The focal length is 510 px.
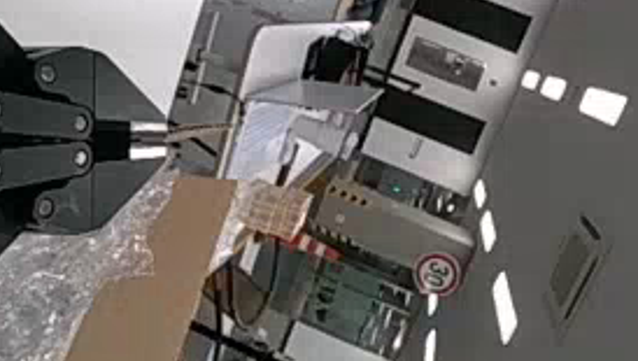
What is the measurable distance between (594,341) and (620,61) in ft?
9.985

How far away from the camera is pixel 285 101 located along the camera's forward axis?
1037mm

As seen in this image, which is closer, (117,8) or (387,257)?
(117,8)

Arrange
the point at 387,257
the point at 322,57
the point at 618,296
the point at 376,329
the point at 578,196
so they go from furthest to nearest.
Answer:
1. the point at 376,329
2. the point at 387,257
3. the point at 578,196
4. the point at 618,296
5. the point at 322,57

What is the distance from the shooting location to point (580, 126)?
17.552 ft

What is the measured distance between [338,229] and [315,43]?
24.384ft

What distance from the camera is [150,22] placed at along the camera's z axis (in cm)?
45.8

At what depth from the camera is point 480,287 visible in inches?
271.62

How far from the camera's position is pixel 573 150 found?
17.366 ft

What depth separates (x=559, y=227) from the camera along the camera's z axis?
4782 millimetres

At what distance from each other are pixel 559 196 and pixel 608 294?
1.930 m

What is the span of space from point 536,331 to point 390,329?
816.6 centimetres

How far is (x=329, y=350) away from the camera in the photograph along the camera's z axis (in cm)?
1189.7

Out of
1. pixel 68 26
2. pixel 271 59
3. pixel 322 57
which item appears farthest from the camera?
pixel 322 57

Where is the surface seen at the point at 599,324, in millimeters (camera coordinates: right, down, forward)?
(1940, 1003, 3379)

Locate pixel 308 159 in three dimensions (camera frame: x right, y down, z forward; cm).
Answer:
(-3.4, -8.0, 186.7)

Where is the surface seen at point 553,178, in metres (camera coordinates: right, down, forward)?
(2.701, -0.022, 5.589)

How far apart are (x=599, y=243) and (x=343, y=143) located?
3.154 m

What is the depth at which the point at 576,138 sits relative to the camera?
5310 millimetres

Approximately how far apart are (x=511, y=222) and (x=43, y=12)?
6.930 m

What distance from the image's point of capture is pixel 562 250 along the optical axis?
4.428 m

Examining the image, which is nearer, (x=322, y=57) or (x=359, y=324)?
(x=322, y=57)

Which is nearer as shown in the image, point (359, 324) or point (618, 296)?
point (618, 296)
